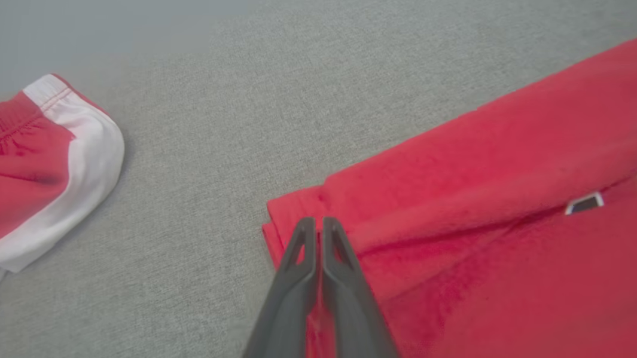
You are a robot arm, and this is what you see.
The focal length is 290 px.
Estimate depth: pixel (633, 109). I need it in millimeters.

164 mm

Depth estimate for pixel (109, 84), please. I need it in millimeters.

264 mm

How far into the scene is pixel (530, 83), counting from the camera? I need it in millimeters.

189 mm

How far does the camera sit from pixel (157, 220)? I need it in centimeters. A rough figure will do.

17 cm

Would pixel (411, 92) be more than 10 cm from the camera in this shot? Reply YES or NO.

YES

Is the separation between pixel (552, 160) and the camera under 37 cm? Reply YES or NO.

YES

